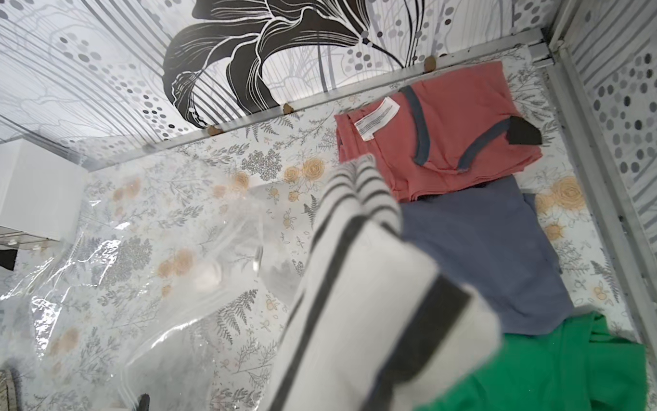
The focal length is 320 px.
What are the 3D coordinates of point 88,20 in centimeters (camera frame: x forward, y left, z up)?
(44.8, 35.2, 25.2)

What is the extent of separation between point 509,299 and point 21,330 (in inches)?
36.00

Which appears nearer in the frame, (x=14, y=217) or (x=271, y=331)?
(x=271, y=331)

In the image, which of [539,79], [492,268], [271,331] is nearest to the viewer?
[492,268]

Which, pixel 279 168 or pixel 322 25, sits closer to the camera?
pixel 322 25

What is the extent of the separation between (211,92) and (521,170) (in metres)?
0.529

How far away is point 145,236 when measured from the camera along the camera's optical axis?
620 millimetres

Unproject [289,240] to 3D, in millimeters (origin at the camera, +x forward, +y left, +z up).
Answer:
(539, 68, -56)

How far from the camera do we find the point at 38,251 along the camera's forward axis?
686mm

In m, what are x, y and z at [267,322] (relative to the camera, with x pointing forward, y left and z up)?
(0.506, 0.099, -0.174)

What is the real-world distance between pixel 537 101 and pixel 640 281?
25.3 centimetres

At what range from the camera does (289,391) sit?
4.23 inches

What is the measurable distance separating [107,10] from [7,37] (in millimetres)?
169

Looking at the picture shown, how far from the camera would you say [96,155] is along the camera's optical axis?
2.351 feet

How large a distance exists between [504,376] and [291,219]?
35.0cm

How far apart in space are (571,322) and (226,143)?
1.938ft

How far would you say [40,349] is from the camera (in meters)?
0.605

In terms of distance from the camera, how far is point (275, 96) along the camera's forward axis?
631 millimetres

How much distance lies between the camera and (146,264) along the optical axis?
59.9 centimetres

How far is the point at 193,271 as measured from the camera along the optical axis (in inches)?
22.36

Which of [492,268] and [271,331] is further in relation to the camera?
[271,331]

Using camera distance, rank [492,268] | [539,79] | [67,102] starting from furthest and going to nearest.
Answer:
1. [67,102]
2. [539,79]
3. [492,268]

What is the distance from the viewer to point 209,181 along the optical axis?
2.023 feet
